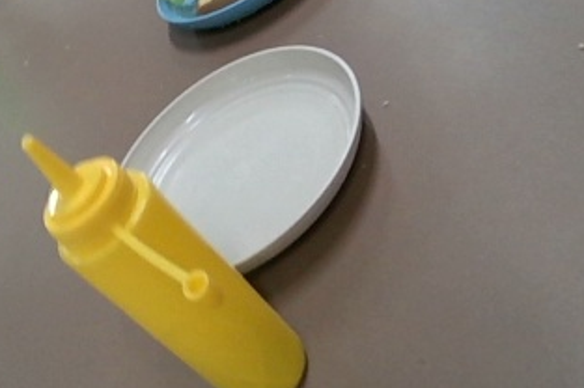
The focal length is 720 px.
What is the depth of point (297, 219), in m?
0.39
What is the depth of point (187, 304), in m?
0.30
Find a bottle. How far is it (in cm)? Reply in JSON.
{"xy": [168, 280], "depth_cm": 29.0}
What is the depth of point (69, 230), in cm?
27.8
